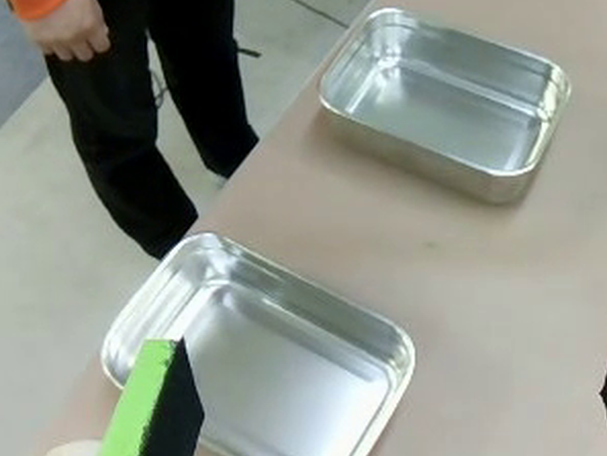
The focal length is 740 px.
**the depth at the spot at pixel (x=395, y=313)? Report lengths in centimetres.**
52.7 cm

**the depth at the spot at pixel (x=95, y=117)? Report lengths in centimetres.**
109.3 cm

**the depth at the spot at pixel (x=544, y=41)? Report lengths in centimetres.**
65.2 cm

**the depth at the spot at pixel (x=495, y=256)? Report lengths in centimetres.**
54.4 cm

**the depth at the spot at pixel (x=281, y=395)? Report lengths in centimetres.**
50.4 cm

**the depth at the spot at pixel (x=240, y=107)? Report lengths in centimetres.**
133.0 cm

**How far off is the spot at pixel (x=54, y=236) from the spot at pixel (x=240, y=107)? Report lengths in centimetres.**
62.5 cm

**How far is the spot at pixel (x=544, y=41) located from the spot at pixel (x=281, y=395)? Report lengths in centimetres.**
40.4 cm

